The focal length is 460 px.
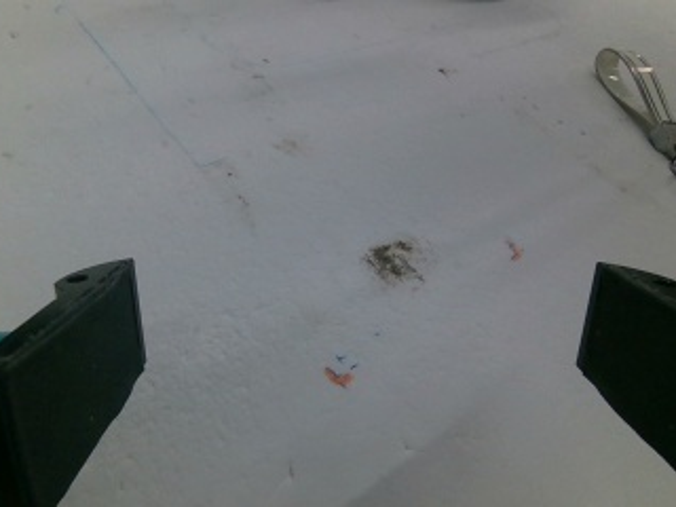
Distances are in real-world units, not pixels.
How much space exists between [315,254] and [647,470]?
0.129 meters

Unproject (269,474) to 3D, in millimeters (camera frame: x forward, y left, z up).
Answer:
(125, 19, -61)

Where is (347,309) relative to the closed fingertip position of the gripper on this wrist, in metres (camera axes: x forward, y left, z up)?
(0.049, 0.001, -0.012)

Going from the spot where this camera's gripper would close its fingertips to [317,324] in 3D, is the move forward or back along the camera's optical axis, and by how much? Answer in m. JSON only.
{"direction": "forward", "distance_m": 0.043}

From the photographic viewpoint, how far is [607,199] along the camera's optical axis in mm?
235

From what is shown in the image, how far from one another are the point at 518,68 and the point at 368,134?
0.466 ft

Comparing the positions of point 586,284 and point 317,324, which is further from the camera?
point 586,284

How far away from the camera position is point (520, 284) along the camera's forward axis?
18.8 centimetres

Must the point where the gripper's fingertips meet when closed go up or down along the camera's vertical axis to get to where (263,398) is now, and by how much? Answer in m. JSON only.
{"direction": "down", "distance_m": 0.036}

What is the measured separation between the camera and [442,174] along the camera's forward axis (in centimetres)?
22.0

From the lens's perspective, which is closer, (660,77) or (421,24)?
(421,24)

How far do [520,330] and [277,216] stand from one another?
0.102 meters

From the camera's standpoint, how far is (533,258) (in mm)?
198

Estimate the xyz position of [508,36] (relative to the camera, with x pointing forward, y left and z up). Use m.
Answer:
(0.332, -0.121, 0.154)

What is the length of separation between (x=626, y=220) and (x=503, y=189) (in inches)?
2.45

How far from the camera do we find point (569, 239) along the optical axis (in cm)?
21.0

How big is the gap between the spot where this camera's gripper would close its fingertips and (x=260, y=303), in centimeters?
5.4

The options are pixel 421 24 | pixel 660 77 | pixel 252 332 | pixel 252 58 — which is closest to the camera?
pixel 252 332

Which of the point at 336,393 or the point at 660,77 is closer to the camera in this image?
the point at 336,393

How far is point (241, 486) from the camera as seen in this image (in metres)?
0.122

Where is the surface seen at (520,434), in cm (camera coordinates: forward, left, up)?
(14.8, -5.8, -5.8)

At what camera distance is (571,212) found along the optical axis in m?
0.223

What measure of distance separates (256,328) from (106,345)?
78 millimetres

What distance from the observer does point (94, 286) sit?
76 mm

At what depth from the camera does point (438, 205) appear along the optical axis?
0.206 m

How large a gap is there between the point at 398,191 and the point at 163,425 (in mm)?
134

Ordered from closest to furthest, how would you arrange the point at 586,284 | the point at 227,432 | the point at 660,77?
1. the point at 227,432
2. the point at 586,284
3. the point at 660,77
